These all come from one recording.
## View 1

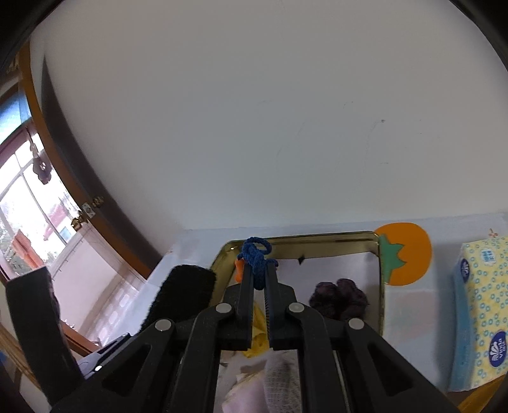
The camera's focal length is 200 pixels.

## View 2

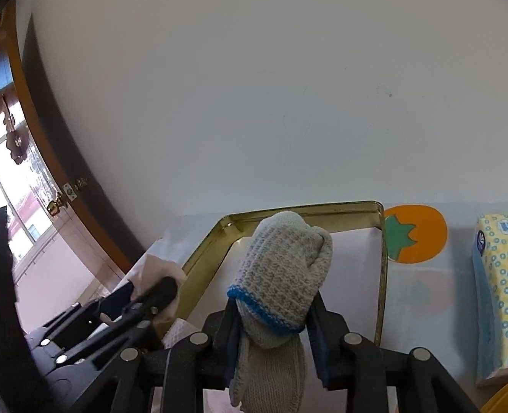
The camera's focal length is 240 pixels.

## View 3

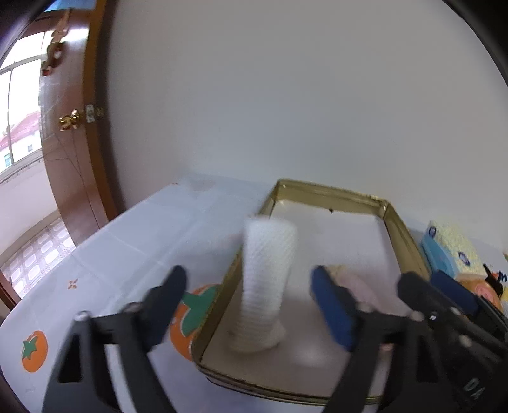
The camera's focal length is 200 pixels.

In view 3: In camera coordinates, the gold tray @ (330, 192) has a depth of 11.3 inches.
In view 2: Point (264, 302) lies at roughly 3.6 inches from the camera.
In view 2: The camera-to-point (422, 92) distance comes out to 6.8 inches.
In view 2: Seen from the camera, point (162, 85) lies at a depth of 12.6 inches.
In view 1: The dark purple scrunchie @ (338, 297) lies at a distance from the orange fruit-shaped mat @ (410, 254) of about 4.4 inches.
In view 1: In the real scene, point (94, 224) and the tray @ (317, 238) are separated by 25.5 inches, point to point.
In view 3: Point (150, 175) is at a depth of 20.1 inches.
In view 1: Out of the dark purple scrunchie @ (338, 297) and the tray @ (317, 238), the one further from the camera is the tray.
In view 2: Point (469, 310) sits 4.5 inches from the camera.
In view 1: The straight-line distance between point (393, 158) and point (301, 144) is 4.2 inches.
